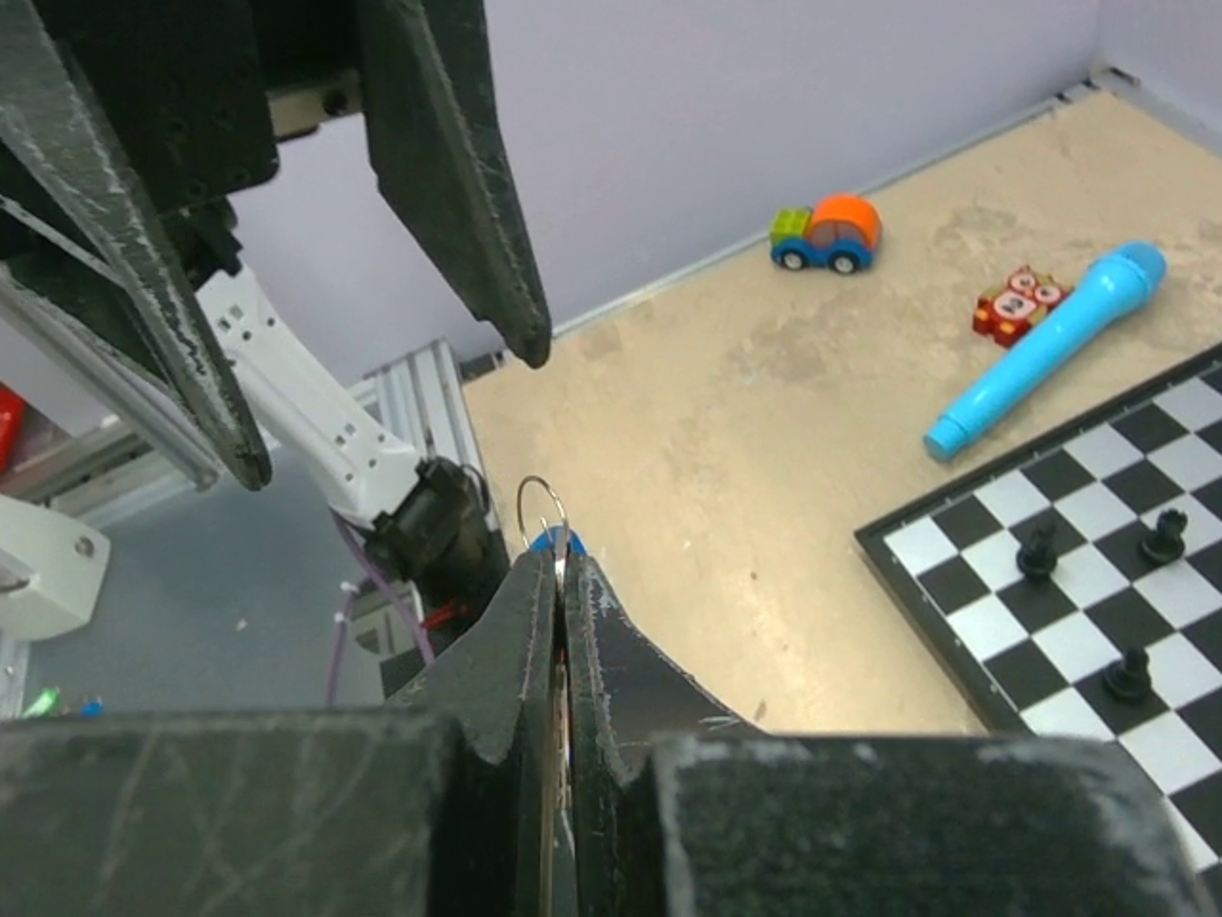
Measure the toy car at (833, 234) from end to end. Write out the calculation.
Physical span ~ 9.7 cm
Opposite edges: (770, 234), (879, 234)
Span in the image = 879 - 770 = 109 px
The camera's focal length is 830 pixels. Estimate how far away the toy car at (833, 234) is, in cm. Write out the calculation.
Depth = focal length * physical span / span in the image = 830 * 9.7 / 109 = 73.9 cm
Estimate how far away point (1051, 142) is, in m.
0.789
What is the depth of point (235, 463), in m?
0.134
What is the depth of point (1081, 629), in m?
0.512
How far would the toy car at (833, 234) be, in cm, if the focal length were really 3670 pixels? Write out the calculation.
Depth = focal length * physical span / span in the image = 3670 * 9.7 / 109 = 326.6 cm
